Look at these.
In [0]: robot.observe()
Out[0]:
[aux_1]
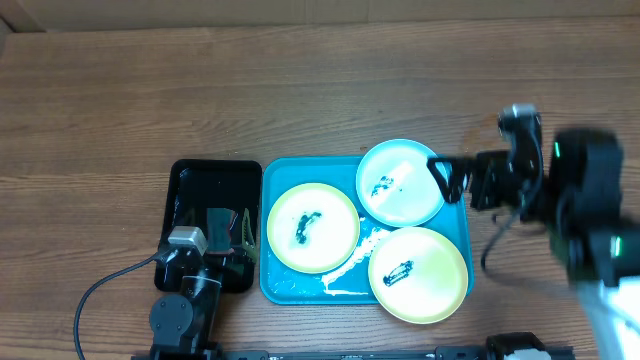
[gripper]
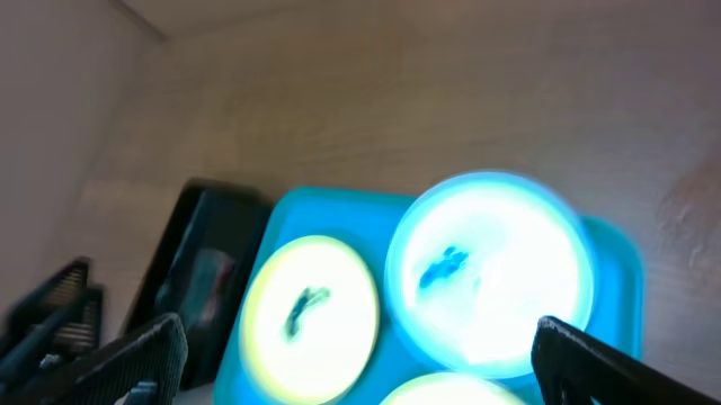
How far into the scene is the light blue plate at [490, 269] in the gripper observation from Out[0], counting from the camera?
around 13.8 inches
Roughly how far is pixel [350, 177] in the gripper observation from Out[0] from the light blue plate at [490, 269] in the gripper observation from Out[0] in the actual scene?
around 8.5 inches
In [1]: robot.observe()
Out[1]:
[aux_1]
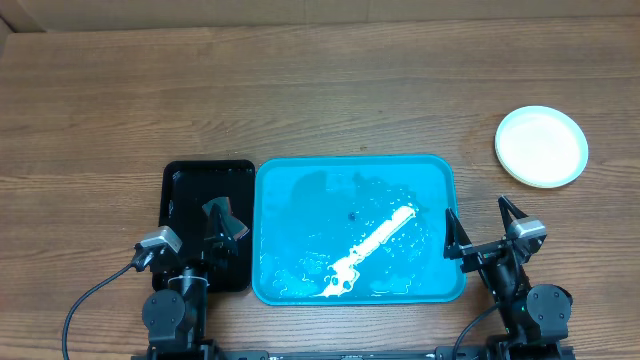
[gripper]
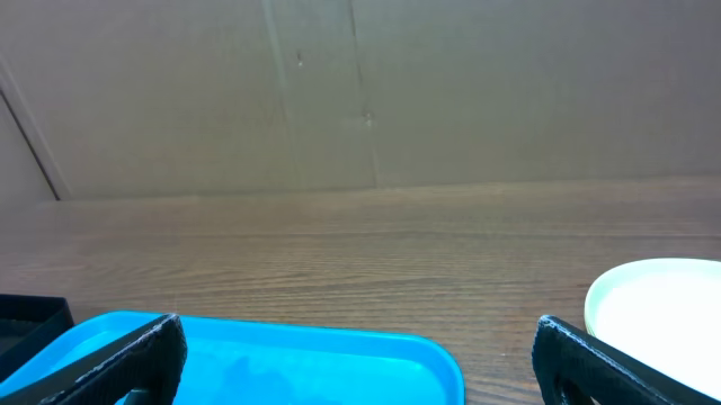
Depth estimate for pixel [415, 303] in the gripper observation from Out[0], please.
around 14.7 inches
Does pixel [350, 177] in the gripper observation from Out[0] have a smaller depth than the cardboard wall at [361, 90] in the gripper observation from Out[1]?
yes
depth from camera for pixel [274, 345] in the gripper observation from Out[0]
around 17.4 inches
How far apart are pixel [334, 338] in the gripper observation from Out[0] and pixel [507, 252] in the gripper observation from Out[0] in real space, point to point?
around 8.2 inches
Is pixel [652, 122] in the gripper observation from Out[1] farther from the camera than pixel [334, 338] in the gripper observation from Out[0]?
yes
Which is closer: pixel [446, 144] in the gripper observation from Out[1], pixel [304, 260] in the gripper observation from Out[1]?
pixel [304, 260] in the gripper observation from Out[1]
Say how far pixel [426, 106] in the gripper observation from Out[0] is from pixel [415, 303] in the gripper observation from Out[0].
around 9.7 inches
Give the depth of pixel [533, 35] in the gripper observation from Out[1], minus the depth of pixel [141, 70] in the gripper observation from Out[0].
-16.8 inches
